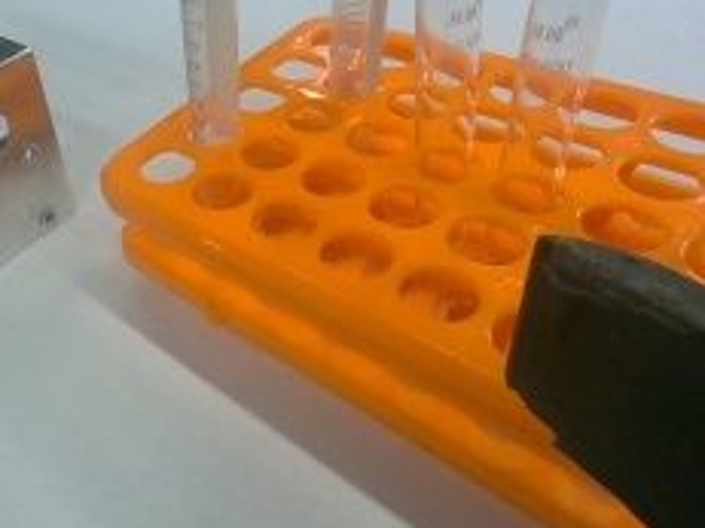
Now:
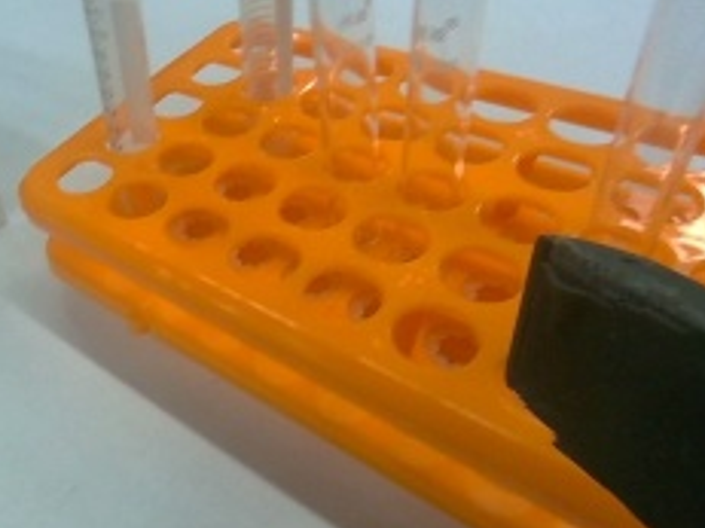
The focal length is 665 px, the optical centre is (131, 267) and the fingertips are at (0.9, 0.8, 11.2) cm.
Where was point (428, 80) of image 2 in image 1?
[528, 85]
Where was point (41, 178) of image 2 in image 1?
[121, 166]
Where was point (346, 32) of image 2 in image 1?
[451, 30]
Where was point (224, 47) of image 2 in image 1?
[305, 44]
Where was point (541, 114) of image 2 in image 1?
[644, 121]
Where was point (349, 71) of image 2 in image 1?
[441, 72]
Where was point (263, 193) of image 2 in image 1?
[351, 190]
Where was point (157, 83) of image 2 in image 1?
[242, 77]
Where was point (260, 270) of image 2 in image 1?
[349, 266]
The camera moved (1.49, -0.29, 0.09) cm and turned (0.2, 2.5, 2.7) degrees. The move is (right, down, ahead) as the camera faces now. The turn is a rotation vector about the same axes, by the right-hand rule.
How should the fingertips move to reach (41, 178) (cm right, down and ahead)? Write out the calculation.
Match in image 1: (121, 166)
Lens distortion: small
With the camera's turn undone = (121, 166) rotated by (-0.2, -2.5, -2.7) degrees = (87, 169)
Parallax in x = 87 - 41 = 46 px
Pixels from centre = 87 - 131 = -44 px
Depth = (focal length * move right - pixels from centre * move ahead) / parallax = (665 * 1.49 - (-44) * 0.09) / 46 = (990.85 - (-3.96)) / 46 = 994.81 / 46 = 21.6 cm
Right of the camera = (x - centre x) * depth / focal length = (41 - 131) * 21.6 / 665 = -2.9 cm
Down from the camera = (y - centre y) * depth / focal length = (178 - 267) * 21.6 / 665 = -2.9 cm
From the fingertips = (right, down, depth) - fingertips = (-2.9, -2.9, 21.6) - (0.9, 0.8, 11.2) = (-3.8, -3.7, 10.4) cm
Between the fingers? no
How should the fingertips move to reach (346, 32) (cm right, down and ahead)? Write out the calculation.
Match in image 1: (451, 30)
Lens distortion: small
With the camera's turn undone = (451, 30) rotated by (-0.2, -2.5, -2.7) degrees = (404, 23)
Parallax in x = 404 - 346 = 58 px
Pixels from centre = 404 - 131 = 273 px
Depth = (focal length * move right - pixels from centre * move ahead) / parallax = (665 * 1.49 - 273 * 0.09) / 58 = (990.85 - 24.57) / 58 = 966.28 / 58 = 16.7 cm
Right of the camera = (x - centre x) * depth / focal length = (346 - 131) * 16.7 / 665 = 5.4 cm
Down from the camera = (y - centre y) * depth / focal length = (32 - 267) * 16.7 / 665 = -5.9 cm
From the fingertips = (right, down, depth) - fingertips = (5.4, -5.9, 16.7) - (0.9, 0.8, 11.2) = (4.5, -6.7, 5.5) cm
Between the fingers? no
